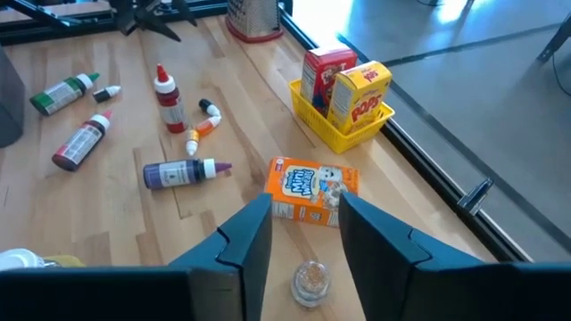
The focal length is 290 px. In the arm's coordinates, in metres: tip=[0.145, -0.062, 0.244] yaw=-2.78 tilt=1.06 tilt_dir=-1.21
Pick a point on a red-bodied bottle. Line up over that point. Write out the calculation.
Red-bodied bottle: at (173, 112)
Spot straight below the gripper: below the picture
Error right in the picture ~ -0.182 m
Error up in the picture ~ 0.289 m
Picture right, in the arm's axes = (cos(yaw), sin(yaw)) = (cos(-2.78), sin(-2.78)) = (-0.935, -0.354)
Picture up, in the arm's axes = (-sin(yaw), cos(yaw)) = (0.354, -0.935)
Move = error right * picture right + error up * picture up = -0.182 * (-0.935, -0.354) + 0.289 * (0.354, -0.935) = (0.272, -0.206) m
Goal = tip + move = (0.145, -0.062) + (0.272, -0.206) = (0.417, -0.268) m
Length of the move = sqrt(0.272**2 + (-0.206)**2) = 0.341 m
Lined up to begin with (within 0.02 m)? 0.341 >= 0.02, so no
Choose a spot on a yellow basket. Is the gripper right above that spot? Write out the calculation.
Yellow basket: at (340, 142)
Spot straight below the gripper: below the picture
Error right in the picture ~ 0.078 m
Error up in the picture ~ 0.252 m
Picture right, in the arm's axes = (cos(yaw), sin(yaw)) = (cos(-2.78), sin(-2.78)) = (-0.935, -0.354)
Picture up, in the arm's axes = (-sin(yaw), cos(yaw)) = (0.354, -0.935)
Move = error right * picture right + error up * picture up = 0.078 * (-0.935, -0.354) + 0.252 * (0.354, -0.935) = (0.016, -0.263) m
Goal = tip + move = (0.145, -0.062) + (0.016, -0.263) = (0.161, -0.325) m
Length of the move = sqrt(0.016**2 + (-0.263)**2) = 0.263 m
Lined up (within 0.02 m)? 0.263 >= 0.02, so no
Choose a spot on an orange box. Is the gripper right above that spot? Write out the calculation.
Orange box: at (306, 184)
Spot straight below the gripper: below the picture
Error right in the picture ~ 0.022 m
Error up in the picture ~ 0.165 m
Picture right, in the arm's axes = (cos(yaw), sin(yaw)) = (cos(-2.78), sin(-2.78)) = (-0.935, -0.354)
Picture up, in the arm's axes = (-sin(yaw), cos(yaw)) = (0.354, -0.935)
Move = error right * picture right + error up * picture up = 0.022 * (-0.935, -0.354) + 0.165 * (0.354, -0.935) = (0.038, -0.162) m
Goal = tip + move = (0.145, -0.062) + (0.038, -0.162) = (0.183, -0.224) m
Length of the move = sqrt(0.038**2 + (-0.162)**2) = 0.166 m
Lined up (within 0.02 m)? 0.166 >= 0.02, so no
